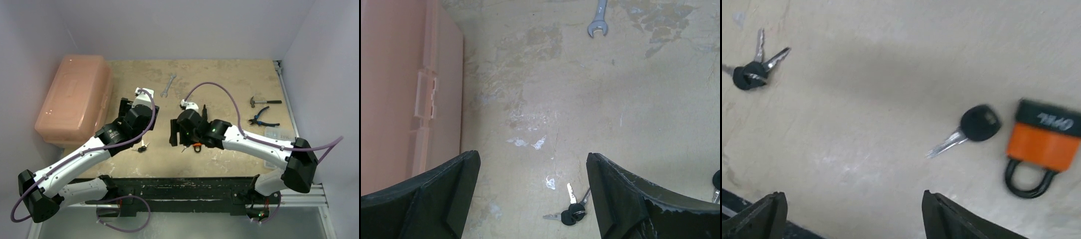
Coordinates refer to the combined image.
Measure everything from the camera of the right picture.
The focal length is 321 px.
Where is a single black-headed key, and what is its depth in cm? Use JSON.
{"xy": [975, 124], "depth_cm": 24.6}
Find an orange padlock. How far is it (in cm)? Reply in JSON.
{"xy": [1049, 142], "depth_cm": 21.5}
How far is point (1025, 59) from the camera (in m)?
0.231
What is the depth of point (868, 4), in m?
0.264
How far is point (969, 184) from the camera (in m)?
0.260
